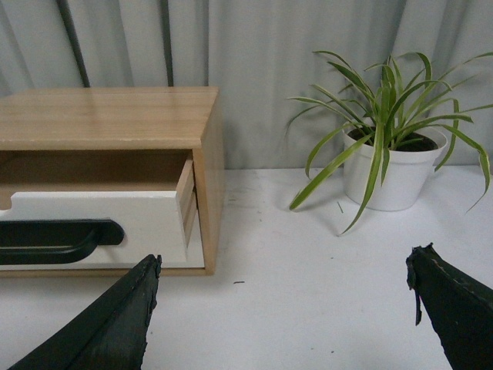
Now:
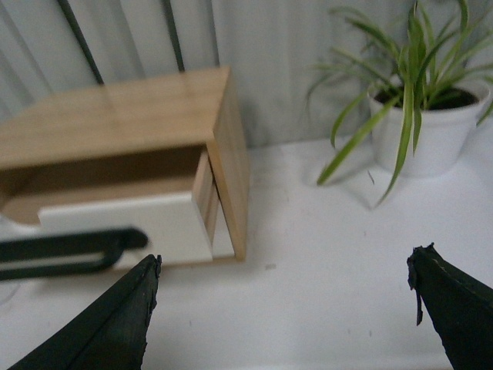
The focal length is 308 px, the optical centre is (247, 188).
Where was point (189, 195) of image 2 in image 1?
[172, 194]
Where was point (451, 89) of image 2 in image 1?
[415, 135]
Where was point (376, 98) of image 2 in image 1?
[349, 134]
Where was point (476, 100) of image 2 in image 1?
[436, 147]
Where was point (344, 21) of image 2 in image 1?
[327, 63]
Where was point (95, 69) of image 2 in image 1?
[83, 72]
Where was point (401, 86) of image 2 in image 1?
[373, 126]
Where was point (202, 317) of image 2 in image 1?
[165, 327]
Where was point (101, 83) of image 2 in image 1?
[88, 86]
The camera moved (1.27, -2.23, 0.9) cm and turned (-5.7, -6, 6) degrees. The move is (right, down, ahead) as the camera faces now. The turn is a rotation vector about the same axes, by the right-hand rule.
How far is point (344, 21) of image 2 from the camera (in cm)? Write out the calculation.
In image 1: (327, 63)
Lens distortion: small
With the camera's turn undone = (327, 63) rotated by (5.7, 6, -6) degrees = (351, 11)
Disparity in y = 11 - 21 = -10 px
Pixels from centre = 11 - 188 = -177 px
Depth = (focal length × move down - pixels from centre × move ahead) / disparity = (308 × (-2.23) - (-177) × 0.9) / (-10) = (-686.84 - (-159.3)) / (-10) = -527.54 / (-10) = 52.8 cm
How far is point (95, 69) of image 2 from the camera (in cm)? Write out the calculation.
In image 1: (83, 72)
Lens distortion: small
With the camera's turn undone = (83, 72) rotated by (5.7, 6, -6) degrees = (104, 59)
Disparity in y = 59 - 69 = -10 px
Pixels from centre = 59 - 188 = -129 px
Depth = (focal length × move down - pixels from centre × move ahead) / disparity = (308 × (-2.23) - (-129) × 0.9) / (-10) = (-686.84 - (-116.1)) / (-10) = -570.74 / (-10) = 57.1 cm
